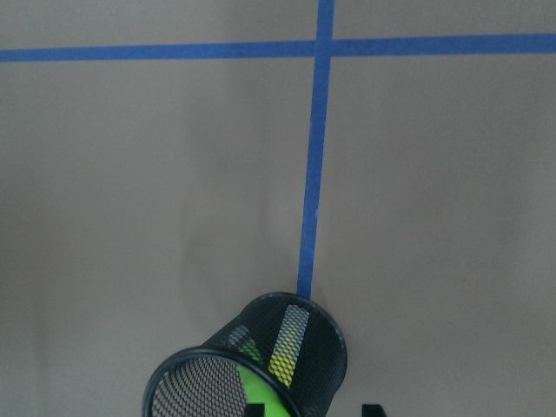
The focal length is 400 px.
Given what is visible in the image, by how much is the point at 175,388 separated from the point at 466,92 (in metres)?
0.224

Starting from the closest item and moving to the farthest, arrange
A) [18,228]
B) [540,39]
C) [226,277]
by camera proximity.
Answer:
[540,39] → [226,277] → [18,228]

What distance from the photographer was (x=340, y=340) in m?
0.259

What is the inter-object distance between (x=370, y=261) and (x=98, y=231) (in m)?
0.215

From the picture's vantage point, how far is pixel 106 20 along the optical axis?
298mm

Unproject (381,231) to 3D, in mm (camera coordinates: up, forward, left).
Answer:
(-15, 245, -64)

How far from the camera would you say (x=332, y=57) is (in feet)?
0.800

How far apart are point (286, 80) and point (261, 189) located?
0.238 feet

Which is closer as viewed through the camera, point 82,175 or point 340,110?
point 340,110

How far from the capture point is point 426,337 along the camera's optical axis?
9.59 inches

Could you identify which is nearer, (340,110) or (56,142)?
(340,110)

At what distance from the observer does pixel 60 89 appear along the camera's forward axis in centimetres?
32.0

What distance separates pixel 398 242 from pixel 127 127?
21.2 centimetres

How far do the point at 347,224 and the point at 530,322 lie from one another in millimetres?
115

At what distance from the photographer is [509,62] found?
0.697 feet

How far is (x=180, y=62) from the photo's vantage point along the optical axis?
28.0cm

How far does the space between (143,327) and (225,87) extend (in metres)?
0.196

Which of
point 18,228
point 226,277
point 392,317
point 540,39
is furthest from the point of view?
point 18,228

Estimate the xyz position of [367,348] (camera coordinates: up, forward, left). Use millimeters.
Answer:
(-91, 257, -57)

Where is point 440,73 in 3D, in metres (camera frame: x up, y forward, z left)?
(0.075, 0.225, -0.091)

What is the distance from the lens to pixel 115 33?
296 mm

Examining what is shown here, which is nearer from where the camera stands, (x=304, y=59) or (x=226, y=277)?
(x=304, y=59)

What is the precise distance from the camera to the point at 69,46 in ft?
1.025
